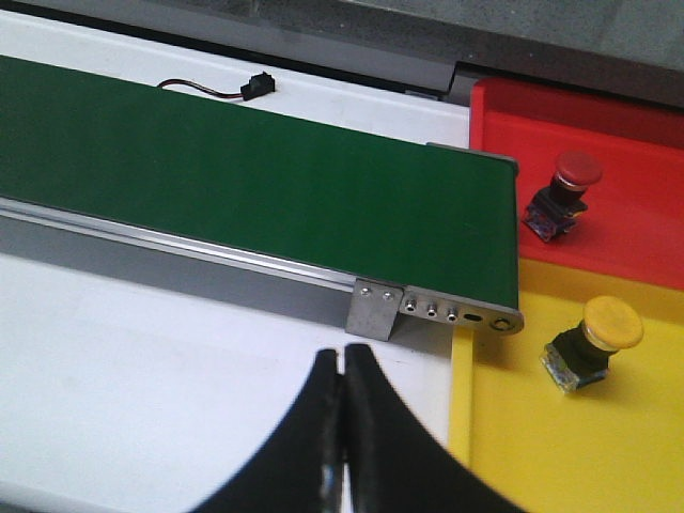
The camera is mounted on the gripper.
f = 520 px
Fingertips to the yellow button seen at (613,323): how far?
Estimated at 280 millimeters.

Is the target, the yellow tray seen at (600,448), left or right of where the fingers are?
Right, I think.

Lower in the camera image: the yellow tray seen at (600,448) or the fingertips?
The yellow tray seen at (600,448) is lower in the camera image.

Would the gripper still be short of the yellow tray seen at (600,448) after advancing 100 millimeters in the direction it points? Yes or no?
yes

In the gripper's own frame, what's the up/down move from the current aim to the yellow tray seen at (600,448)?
183 millimeters down.

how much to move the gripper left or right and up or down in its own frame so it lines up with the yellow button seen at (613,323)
Move 175 millimeters right and 95 millimeters down.

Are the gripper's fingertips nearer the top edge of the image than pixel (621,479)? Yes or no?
Yes.

